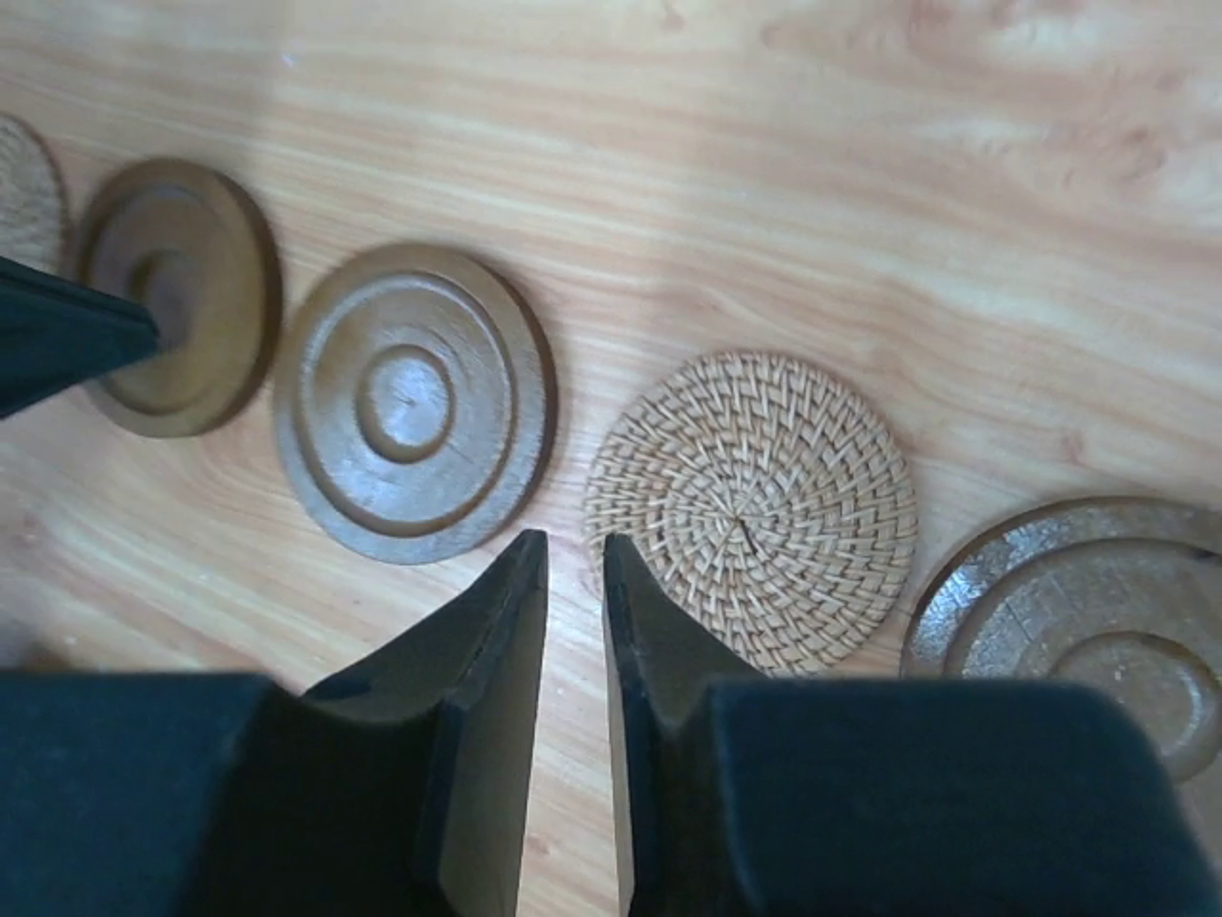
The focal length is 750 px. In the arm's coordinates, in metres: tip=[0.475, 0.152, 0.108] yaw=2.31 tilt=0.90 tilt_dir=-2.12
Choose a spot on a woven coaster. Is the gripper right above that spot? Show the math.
Woven coaster: at (31, 195)
Spot straight below the gripper: (675, 513)
Error right in the image: about -0.290 m
Error up in the image: about 0.130 m
Image right, in the arm's axes = (cos(yaw), sin(yaw)) = (cos(2.31), sin(2.31)) = (-0.674, 0.739)
Image up, in the arm's axes = (-sin(yaw), cos(yaw)) = (-0.739, -0.674)
Move = error right * image right + error up * image up = -0.290 * (-0.674, 0.739) + 0.130 * (-0.739, -0.674) = (0.099, -0.302) m
Target = tip + move = (0.475, 0.152) + (0.099, -0.302) = (0.574, -0.150) m
Length of the move = sqrt(0.099^2 + (-0.302)^2) = 0.318 m
Lined up (within 0.02 m)? 0.318 >= 0.02, so no
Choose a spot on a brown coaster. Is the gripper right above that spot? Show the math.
Brown coaster: at (413, 377)
Spot straight below the gripper: (675, 513)
Error right in the image: about -0.091 m
Error up in the image: about 0.044 m
Image right, in the arm's axes = (cos(yaw), sin(yaw)) = (cos(2.31), sin(2.31)) = (-0.674, 0.739)
Image up, in the arm's axes = (-sin(yaw), cos(yaw)) = (-0.739, -0.674)
Move = error right * image right + error up * image up = -0.091 * (-0.674, 0.739) + 0.044 * (-0.739, -0.674) = (0.029, -0.097) m
Target = tip + move = (0.475, 0.152) + (0.029, -0.097) = (0.504, 0.055) m
Length of the move = sqrt(0.029^2 + (-0.097)^2) = 0.101 m
Lined up (within 0.02 m)? 0.101 >= 0.02, so no
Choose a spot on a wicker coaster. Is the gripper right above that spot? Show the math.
Wicker coaster: at (757, 482)
Spot straight below the gripper: (675, 513)
Error right in the image: about 0.025 m
Error up in the image: about 0.010 m
Image right, in the arm's axes = (cos(yaw), sin(yaw)) = (cos(2.31), sin(2.31)) = (-0.674, 0.739)
Image up, in the arm's axes = (-sin(yaw), cos(yaw)) = (-0.739, -0.674)
Move = error right * image right + error up * image up = 0.025 * (-0.674, 0.739) + 0.010 * (-0.739, -0.674) = (-0.024, 0.012) m
Target = tip + move = (0.475, 0.152) + (-0.024, 0.012) = (0.451, 0.164) m
Length of the move = sqrt((-0.024)^2 + 0.012^2) = 0.027 m
Lined up (within 0.02 m)? 0.027 >= 0.02, so no
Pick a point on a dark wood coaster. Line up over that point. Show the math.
Dark wood coaster: at (1096, 591)
Spot straight below the gripper: (675, 513)
Error right in the image: about 0.111 m
Error up in the image: about -0.016 m
Image right, in the arm's axes = (cos(yaw), sin(yaw)) = (cos(2.31), sin(2.31)) = (-0.674, 0.739)
Image up, in the arm's axes = (-sin(yaw), cos(yaw)) = (-0.739, -0.674)
Move = error right * image right + error up * image up = 0.111 * (-0.674, 0.739) + (-0.016) * (-0.739, -0.674) = (-0.063, 0.093) m
Target = tip + move = (0.475, 0.152) + (-0.063, 0.093) = (0.412, 0.245) m
Length of the move = sqrt((-0.063)^2 + 0.093^2) = 0.112 m
Lined up to begin with (within 0.02 m)? 0.112 >= 0.02, so no
